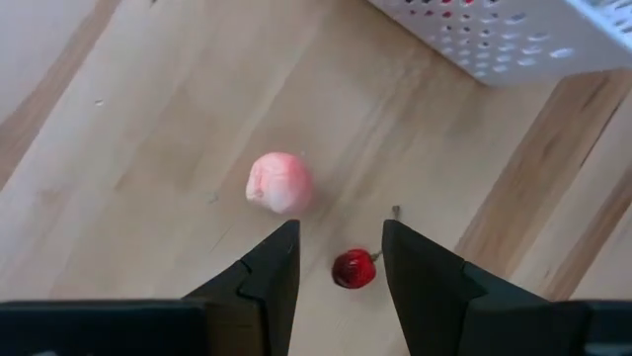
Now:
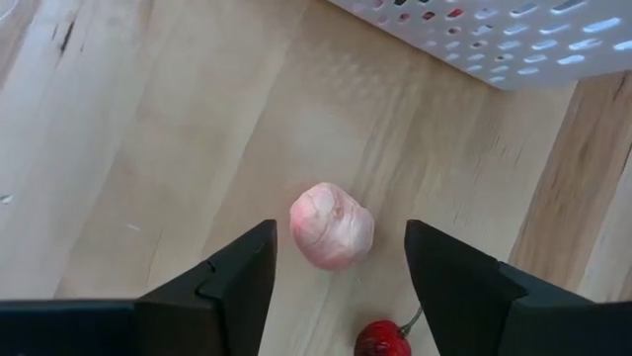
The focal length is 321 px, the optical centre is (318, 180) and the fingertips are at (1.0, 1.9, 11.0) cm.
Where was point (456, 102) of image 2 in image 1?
[447, 89]
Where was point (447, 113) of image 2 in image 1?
[439, 97]
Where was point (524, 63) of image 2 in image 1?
[498, 62]
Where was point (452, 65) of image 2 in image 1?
[447, 58]
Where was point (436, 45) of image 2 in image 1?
[435, 39]
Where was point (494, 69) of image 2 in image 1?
[477, 65]
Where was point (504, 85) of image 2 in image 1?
[486, 80]
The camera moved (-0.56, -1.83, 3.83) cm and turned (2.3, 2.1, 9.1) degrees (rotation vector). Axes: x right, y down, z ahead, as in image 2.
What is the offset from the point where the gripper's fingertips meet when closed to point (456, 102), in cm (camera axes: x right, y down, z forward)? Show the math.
In image 1: (447, 89)
Lens distortion: small
Without the rotation = (447, 89) rotated by (-2.3, -2.1, -9.1) degrees = (418, 86)
Parallax in x = 418 − 456 = -38 px
Pixels from centre = 418 − 318 = 100 px
Depth = (focal length × move right − pixels from centre × move ahead) / parallax = (321 × (-0.56) − 100 × 3.83) / (-38) = (-179.76 − 383) / (-38) = -562.76 / (-38) = 14.8 cm
Right of the camera = (x − centre x) × depth / focal length = (456 − 318) × 14.8 / 321 = 6.4 cm
Down from the camera = (y − centre y) × depth / focal length = (102 − 180) × 14.8 / 321 = -3.6 cm
Offset = (right, down, depth) − fingertips = (6.4, -3.6, 14.8) − (1.0, 1.9, 11.0) = (5.4, -5.5, 3.8) cm
Between the fingers? no
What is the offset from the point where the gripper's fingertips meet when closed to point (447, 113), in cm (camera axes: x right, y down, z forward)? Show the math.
In image 1: (439, 97)
Lens distortion: small
Without the rotation = (439, 97) rotated by (-2.3, -2.1, -9.1) degrees = (411, 95)
Parallax in x = 411 − 447 = -36 px
Pixels from centre = 411 − 318 = 93 px
Depth = (focal length × move right − pixels from centre × move ahead) / parallax = (321 × (-0.56) − 93 × 3.83) / (-36) = (-179.76 − 356.19) / (-36) = -535.95 / (-36) = 14.9 cm
Right of the camera = (x − centre x) × depth / focal length = (447 − 318) × 14.9 / 321 = 6.0 cm
Down from the camera = (y − centre y) × depth / focal length = (113 − 180) × 14.9 / 321 = -3.1 cm
Offset = (right, down, depth) − fingertips = (6.0, -3.1, 14.9) − (1.0, 1.9, 11.0) = (5.0, -5.0, 3.9) cm
Between the fingers? no
